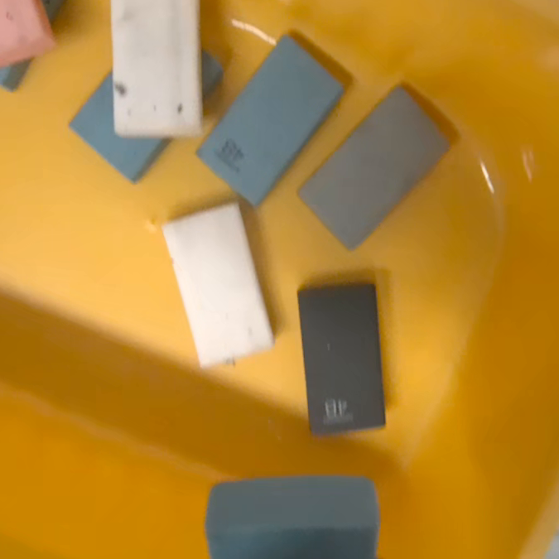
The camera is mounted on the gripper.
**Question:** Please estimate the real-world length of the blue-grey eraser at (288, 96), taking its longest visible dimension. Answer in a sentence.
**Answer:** The object referred to as the blue-grey eraser at (288, 96) is roughly 0.044 m long.

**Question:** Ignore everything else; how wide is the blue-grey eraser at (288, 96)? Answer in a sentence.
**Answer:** In reality, the blue-grey eraser at (288, 96) is 0.024 m wide.

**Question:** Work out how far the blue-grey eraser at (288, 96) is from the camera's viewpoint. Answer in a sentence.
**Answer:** The depth at the blue-grey eraser at (288, 96) is 0.171 m.

